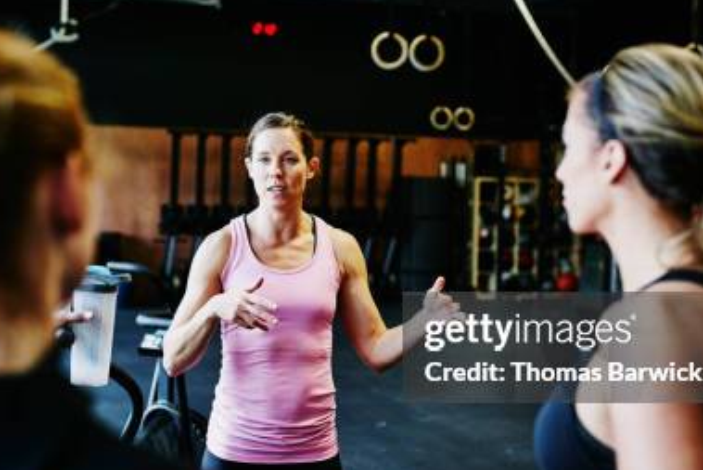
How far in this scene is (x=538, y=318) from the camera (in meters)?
7.97

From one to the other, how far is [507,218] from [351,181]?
1.91 meters

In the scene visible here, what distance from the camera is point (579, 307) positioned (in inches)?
389

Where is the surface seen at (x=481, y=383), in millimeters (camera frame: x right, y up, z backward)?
(867, -993, -6755)

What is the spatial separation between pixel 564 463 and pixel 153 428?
2504mm

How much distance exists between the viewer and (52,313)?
2.40 ft

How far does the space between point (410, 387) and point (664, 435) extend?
5.91 m

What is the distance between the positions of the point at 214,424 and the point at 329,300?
0.41 m

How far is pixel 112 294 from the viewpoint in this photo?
8.46 feet

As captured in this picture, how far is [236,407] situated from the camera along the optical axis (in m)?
2.36

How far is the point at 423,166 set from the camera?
12.8m

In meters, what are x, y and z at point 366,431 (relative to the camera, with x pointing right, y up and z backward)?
(0.08, -1.11, -5.65)

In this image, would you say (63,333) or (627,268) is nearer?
(627,268)

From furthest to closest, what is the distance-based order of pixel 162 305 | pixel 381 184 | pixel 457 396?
1. pixel 381 184
2. pixel 162 305
3. pixel 457 396

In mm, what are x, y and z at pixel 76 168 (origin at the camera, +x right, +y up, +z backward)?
(-210, 51, -752)

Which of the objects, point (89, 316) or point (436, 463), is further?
point (436, 463)

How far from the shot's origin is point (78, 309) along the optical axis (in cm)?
261

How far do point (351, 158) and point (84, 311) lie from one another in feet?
31.3

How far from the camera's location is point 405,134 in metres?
12.6

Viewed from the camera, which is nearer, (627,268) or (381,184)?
(627,268)

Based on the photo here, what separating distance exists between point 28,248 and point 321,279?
5.71ft

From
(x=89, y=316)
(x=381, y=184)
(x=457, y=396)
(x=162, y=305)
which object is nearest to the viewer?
(x=89, y=316)

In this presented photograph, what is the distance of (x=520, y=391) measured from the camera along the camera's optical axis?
22.6 feet
